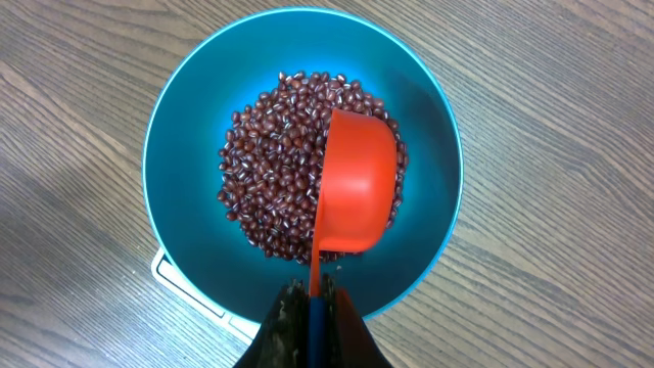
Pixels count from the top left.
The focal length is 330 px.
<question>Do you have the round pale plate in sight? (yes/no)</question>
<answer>no</answer>
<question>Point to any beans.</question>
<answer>column 265, row 194</answer>
